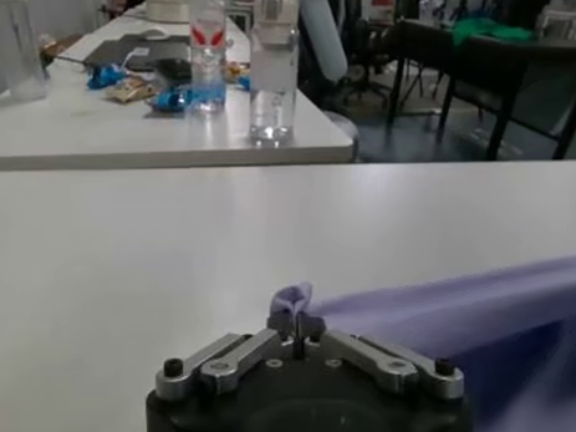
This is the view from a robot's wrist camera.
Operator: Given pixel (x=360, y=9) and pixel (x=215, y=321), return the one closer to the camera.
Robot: pixel (x=215, y=321)
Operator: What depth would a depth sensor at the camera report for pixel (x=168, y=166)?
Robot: approx. 561 millimeters
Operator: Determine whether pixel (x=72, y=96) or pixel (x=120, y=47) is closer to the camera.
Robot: pixel (x=72, y=96)
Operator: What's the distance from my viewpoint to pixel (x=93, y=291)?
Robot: approx. 310 millimeters
